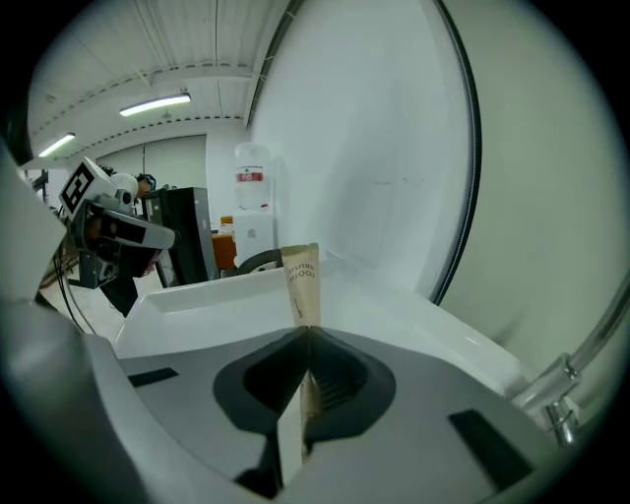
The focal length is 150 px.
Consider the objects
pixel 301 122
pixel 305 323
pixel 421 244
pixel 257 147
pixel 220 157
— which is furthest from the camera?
pixel 220 157

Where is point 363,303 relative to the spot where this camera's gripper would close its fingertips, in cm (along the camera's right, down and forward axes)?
(10.4, 4.8, 16.5)

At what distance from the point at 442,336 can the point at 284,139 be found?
1.055m

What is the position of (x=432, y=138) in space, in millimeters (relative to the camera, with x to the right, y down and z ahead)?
(185, -177, 160)

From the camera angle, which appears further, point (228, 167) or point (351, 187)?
point (228, 167)

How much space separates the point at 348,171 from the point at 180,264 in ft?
3.403

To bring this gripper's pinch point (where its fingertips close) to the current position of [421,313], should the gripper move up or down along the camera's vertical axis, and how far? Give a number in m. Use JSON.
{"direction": "down", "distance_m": 0.055}

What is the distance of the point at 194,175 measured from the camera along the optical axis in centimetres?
250.5

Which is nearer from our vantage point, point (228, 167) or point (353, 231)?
point (353, 231)

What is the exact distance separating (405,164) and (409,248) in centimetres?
15.0

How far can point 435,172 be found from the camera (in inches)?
6.84

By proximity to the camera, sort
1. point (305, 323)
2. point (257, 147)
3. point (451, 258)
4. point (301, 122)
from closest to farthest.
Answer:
point (305, 323)
point (451, 258)
point (301, 122)
point (257, 147)

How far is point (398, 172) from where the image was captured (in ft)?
0.762

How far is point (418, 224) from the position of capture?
0.711 ft

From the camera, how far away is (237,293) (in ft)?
0.912

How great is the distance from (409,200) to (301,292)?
0.238 metres

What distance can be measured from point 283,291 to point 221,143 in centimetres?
376.6

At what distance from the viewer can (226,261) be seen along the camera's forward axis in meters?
1.444

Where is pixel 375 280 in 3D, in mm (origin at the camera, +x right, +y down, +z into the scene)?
(135, 62, 307)

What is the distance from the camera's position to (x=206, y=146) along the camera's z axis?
7.726 feet

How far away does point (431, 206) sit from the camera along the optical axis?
192mm

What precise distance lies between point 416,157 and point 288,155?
715mm

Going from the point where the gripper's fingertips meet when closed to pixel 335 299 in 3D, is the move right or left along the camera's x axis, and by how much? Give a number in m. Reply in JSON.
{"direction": "right", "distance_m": 0.051}

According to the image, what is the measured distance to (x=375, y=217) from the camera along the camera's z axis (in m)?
0.300

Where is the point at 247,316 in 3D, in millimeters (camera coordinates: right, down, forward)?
(-116, 114, 237)

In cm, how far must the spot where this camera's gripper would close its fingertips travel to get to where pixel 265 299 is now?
19.9
